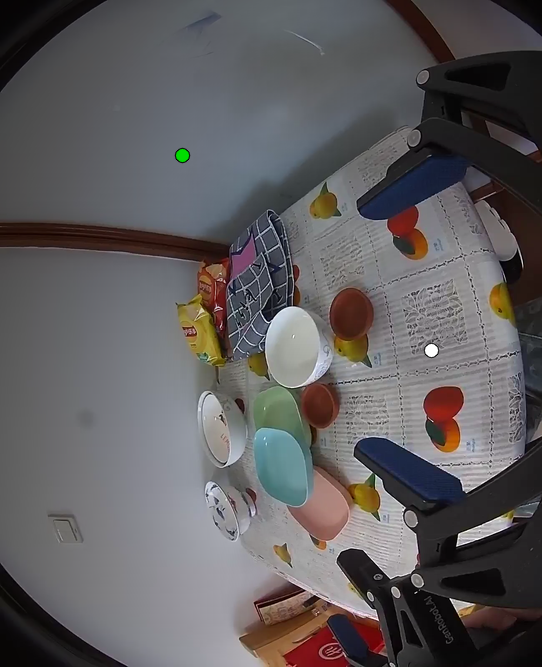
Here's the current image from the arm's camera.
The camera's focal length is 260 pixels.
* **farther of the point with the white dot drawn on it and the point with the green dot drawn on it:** the point with the green dot drawn on it
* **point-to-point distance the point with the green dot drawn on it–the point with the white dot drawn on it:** 585 millimeters
